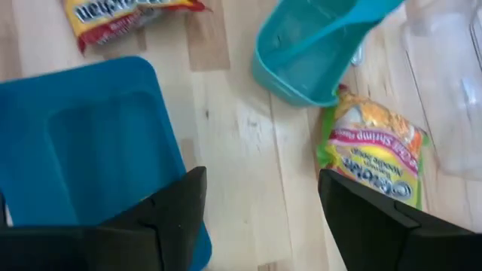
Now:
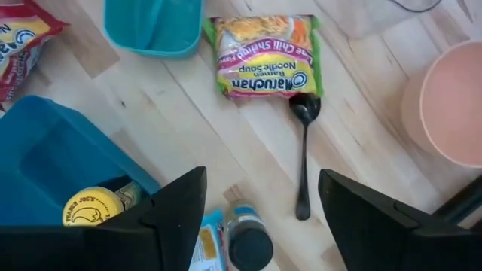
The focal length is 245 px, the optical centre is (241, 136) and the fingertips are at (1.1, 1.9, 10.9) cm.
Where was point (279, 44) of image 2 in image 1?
[398, 145]
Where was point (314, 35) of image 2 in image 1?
[422, 152]
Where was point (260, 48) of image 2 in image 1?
[380, 140]
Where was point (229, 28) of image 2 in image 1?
[359, 104]
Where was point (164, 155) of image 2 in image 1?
[220, 193]
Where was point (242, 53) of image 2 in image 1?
[362, 136]
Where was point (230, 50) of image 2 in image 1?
[352, 126]
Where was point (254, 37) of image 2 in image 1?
[380, 127]
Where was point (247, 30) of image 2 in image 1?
[375, 116]
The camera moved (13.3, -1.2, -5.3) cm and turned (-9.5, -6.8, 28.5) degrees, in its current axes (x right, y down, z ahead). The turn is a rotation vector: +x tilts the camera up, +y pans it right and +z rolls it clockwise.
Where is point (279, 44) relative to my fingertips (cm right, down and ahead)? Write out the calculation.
Same point in image 1: (398, 145)
Lens distortion: small
Corrected for the turn = (398, 145) rotated by (9.5, 6.8, -28.5) degrees = (421, 11)
Parallax in x = 421 - 279 = 142 px
Pixels from centre = 421 - 241 = 180 px
Depth = (focal length · move right - pixels from centre · move ahead) / parallax = (245 · 13.3 - 180 · (-5.3)) / 142 = (3258.5 - (-954)) / 142 = 4212.5 / 142 = 29.7 cm
Right of the camera ≈ 4.6 cm
Down from the camera ≈ -11.3 cm
From the fingertips = (right, down, depth) - fingertips = (4.6, -11.3, 29.7) - (1.1, 1.9, 10.9) = (3.5, -13.2, 18.8) cm
If I closed now, would that point be between the fingertips? no
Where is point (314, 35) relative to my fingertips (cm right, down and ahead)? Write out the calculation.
Same point in image 1: (422, 152)
Lens distortion: small
Corrected for the turn = (422, 152) rotated by (9.5, 6.8, -28.5) degrees = (451, 4)
Parallax in x = 451 - 314 = 137 px
Pixels from centre = 451 - 241 = 210 px
Depth = (focal length · move right - pixels from centre · move ahead) / parallax = (245 · 13.3 - 210 · (-5.3)) / 137 = (3258.5 - (-1113)) / 137 = 4371.5 / 137 = 31.9 cm
Right of the camera = (x - centre x) · depth / focal length = (314 - 241) · 31.9 / 245 = 9.5 cm
Down from the camera = (y - centre y) · depth / focal length = (35 - 136) · 31.9 / 245 = -13.2 cm
From the fingertips = (right, down, depth) - fingertips = (9.5, -13.2, 31.9) - (1.1, 1.9, 10.9) = (8.4, -15.1, 21.0) cm
If I closed now, would that point be between the fingertips? no
